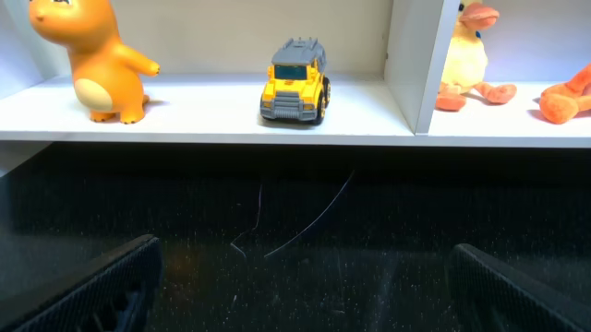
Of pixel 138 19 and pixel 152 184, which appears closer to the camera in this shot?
pixel 152 184

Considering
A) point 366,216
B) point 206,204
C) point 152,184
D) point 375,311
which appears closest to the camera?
point 375,311

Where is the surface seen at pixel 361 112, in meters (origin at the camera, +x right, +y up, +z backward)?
(0.080, 0.062, -0.337)

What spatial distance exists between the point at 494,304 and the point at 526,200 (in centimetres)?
34.6

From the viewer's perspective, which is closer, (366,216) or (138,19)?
(366,216)

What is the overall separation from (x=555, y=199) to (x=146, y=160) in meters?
0.529

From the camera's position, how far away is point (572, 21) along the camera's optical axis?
377 millimetres

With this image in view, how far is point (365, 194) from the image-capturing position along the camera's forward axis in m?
0.361

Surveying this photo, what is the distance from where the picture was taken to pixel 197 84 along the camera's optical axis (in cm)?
43.3

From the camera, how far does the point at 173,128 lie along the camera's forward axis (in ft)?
1.035

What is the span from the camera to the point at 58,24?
9.97 inches

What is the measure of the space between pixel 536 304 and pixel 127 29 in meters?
0.542

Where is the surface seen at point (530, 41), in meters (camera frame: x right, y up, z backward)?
(0.317, 0.165, -0.391)

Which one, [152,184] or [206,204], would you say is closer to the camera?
[206,204]

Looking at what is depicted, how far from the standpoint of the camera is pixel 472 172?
388 mm

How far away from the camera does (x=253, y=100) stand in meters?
0.374

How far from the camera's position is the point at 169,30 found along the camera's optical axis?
1.456ft

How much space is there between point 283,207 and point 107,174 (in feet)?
0.842

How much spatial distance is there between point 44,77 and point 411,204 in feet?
1.905

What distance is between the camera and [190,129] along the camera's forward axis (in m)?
0.312

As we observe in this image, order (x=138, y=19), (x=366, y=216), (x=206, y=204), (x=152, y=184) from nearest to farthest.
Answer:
1. (x=366, y=216)
2. (x=206, y=204)
3. (x=152, y=184)
4. (x=138, y=19)

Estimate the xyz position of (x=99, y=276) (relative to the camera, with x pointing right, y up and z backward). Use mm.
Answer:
(-47, -27, -73)

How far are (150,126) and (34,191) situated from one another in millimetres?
210
